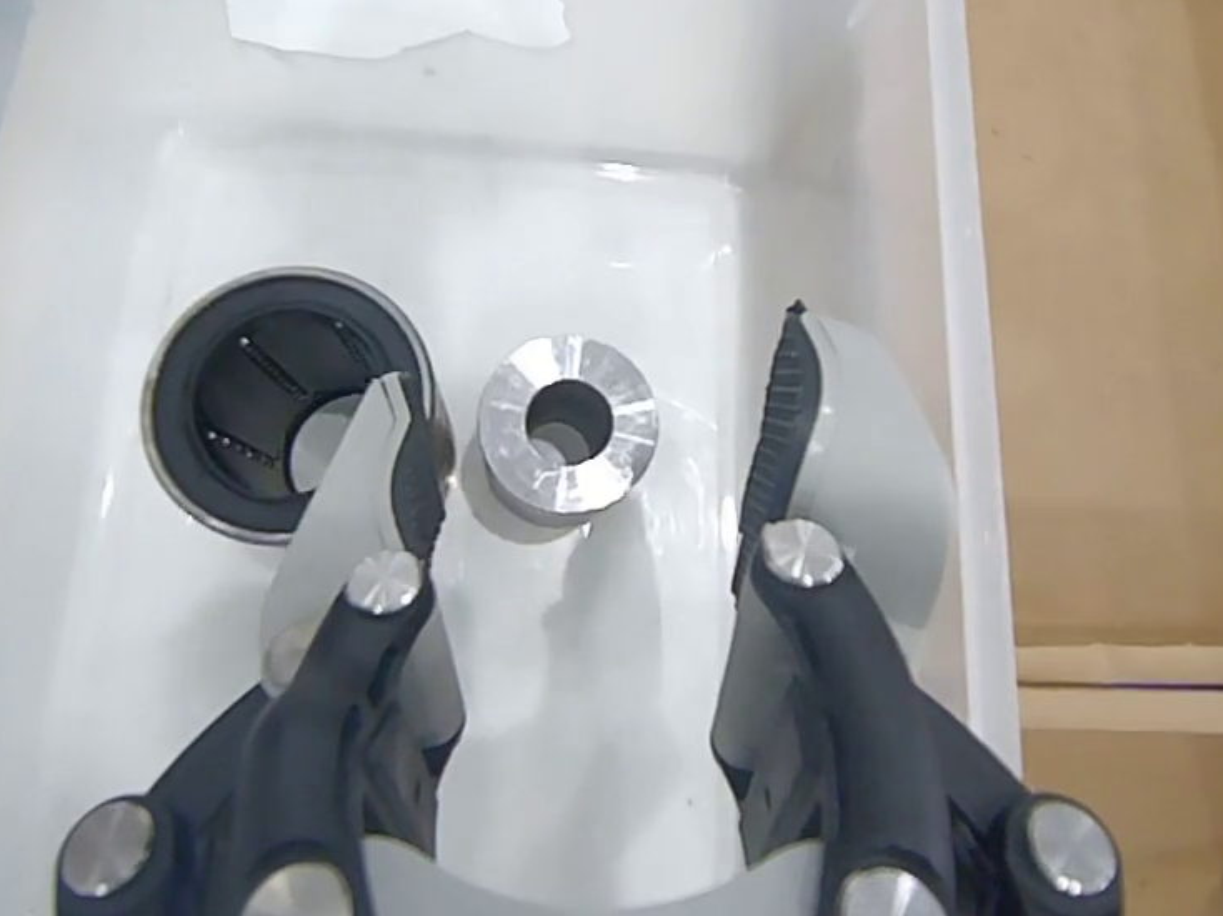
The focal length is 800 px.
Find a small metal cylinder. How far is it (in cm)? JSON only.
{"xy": [565, 408], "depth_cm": 17.8}
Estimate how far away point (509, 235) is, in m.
0.231
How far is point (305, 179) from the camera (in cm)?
22.7
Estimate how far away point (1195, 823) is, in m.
0.213
